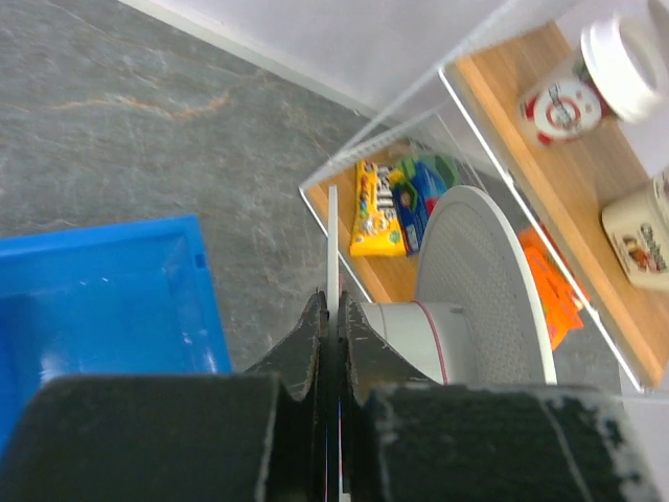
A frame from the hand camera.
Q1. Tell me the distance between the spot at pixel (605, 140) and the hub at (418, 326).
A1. Roughly 31.9 cm.

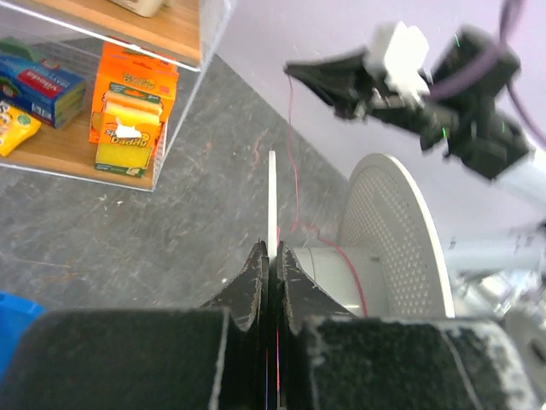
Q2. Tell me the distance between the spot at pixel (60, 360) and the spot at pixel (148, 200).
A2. Roughly 55.0 cm.

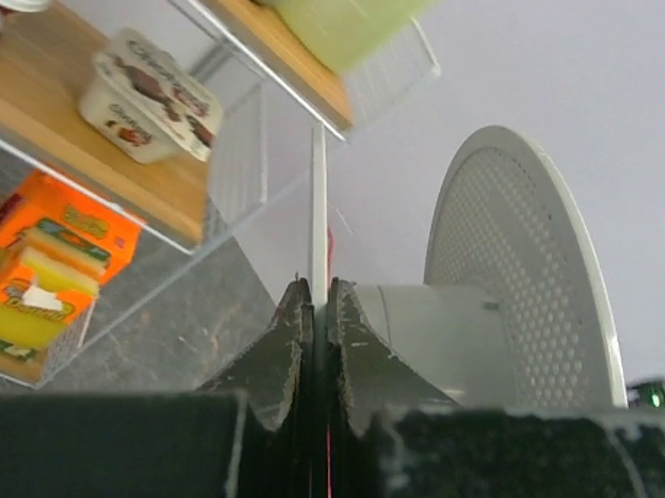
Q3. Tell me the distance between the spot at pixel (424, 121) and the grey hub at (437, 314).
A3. Roughly 71.4 cm.

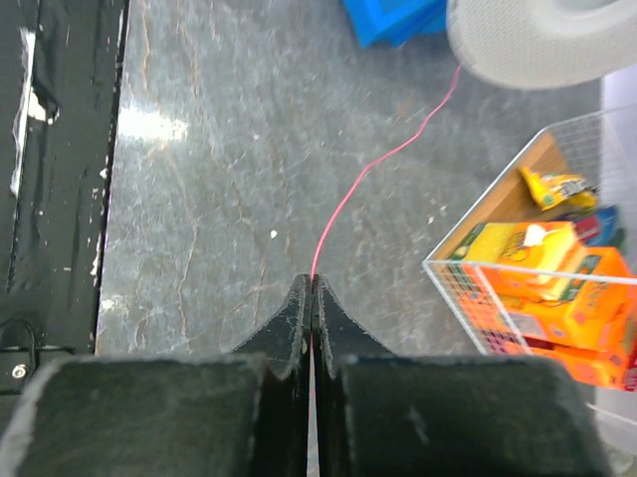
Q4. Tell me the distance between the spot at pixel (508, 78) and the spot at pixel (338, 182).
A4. Roughly 18.6 cm.

